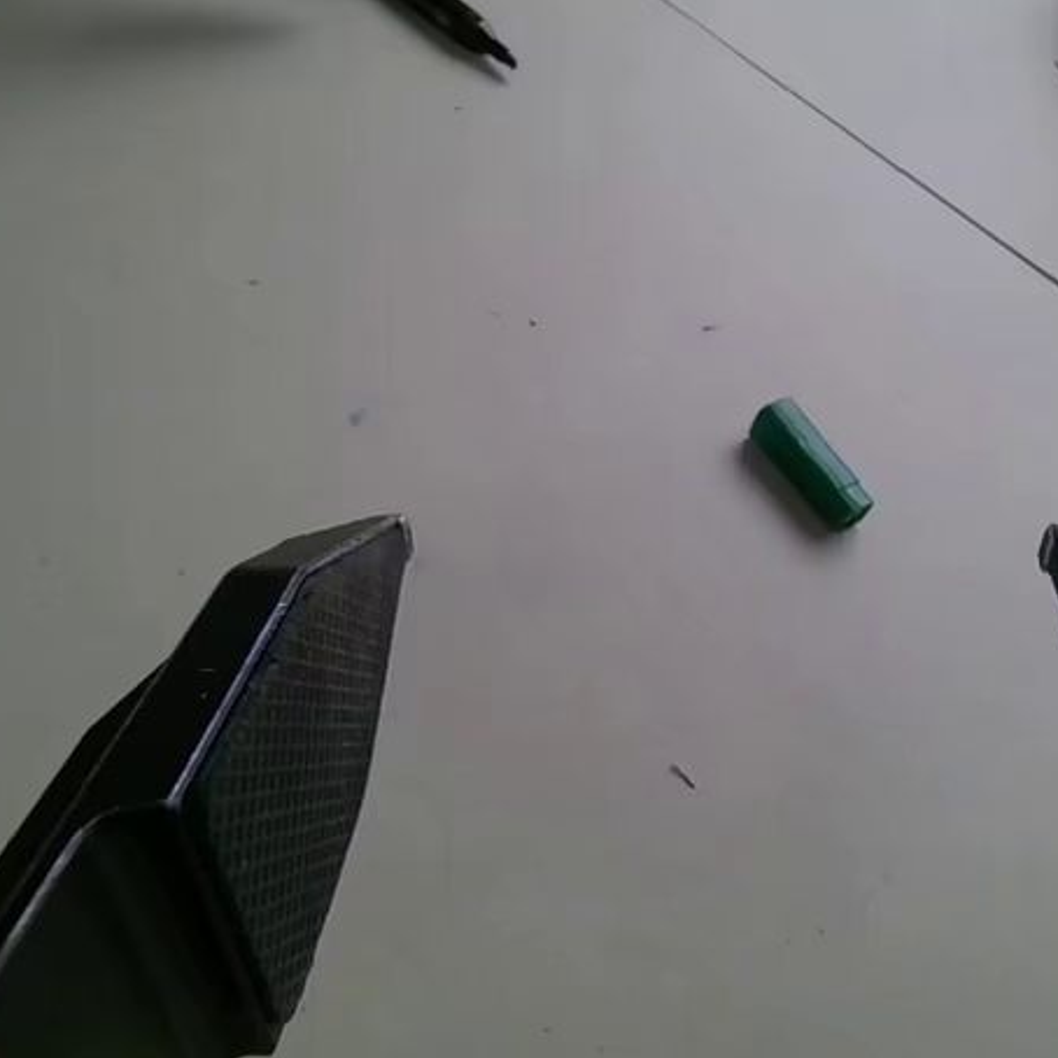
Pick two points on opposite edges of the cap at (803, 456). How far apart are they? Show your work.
Real span ≈ 3.3 cm
Opposite edges: (761, 411), (861, 518)
Apparent span = sqrt((861 - 761)^2 + (518 - 411)^2) = 146 px
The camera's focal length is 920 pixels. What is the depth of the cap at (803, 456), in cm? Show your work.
Distance from the camera = focal length * real span / apparent span = 920 * 3.3 / 146 = 20.8 cm
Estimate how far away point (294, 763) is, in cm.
7.0
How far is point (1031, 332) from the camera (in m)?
0.257
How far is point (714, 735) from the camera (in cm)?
17.0
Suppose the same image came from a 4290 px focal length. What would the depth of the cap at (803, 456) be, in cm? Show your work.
Distance from the camera = focal length * real span / apparent span = 4290 * 3.3 / 146 = 97.0 cm
